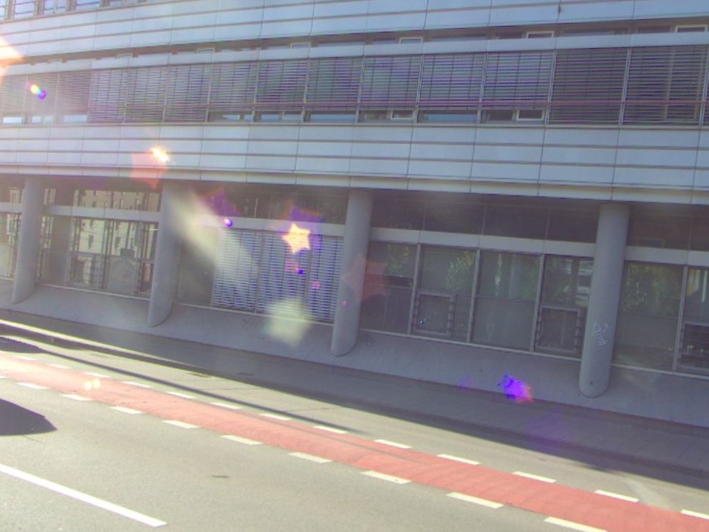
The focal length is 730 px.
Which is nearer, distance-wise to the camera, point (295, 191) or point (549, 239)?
point (549, 239)

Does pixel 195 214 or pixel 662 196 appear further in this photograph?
pixel 195 214

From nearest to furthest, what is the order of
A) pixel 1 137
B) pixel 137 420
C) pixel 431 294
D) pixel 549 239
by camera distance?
pixel 137 420 < pixel 549 239 < pixel 431 294 < pixel 1 137

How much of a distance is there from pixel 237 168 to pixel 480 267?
21.9ft

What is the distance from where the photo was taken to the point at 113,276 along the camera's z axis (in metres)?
22.8

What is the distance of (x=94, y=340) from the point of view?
62.1 feet

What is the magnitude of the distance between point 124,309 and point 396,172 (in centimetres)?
958

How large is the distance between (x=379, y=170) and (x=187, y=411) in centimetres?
851

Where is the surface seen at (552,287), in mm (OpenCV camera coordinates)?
(4533, 482, 16534)

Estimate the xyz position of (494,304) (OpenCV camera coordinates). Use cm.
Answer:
(329, 88, 1694)

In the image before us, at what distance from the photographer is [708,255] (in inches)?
584

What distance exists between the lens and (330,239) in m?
18.8

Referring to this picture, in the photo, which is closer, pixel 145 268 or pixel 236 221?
pixel 236 221

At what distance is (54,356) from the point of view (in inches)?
605

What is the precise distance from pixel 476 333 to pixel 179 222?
29.7 ft

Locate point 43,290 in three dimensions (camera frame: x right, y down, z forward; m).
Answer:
(-9.95, 0.80, 23.68)

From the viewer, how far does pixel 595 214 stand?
52.9 feet

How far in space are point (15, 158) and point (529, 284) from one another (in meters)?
16.5

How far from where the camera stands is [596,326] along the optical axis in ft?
49.3

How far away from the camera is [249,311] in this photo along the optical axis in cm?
1982

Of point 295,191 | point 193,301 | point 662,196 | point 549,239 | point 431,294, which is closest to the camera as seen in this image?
point 662,196

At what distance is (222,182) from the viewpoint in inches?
759

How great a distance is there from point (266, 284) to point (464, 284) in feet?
17.8
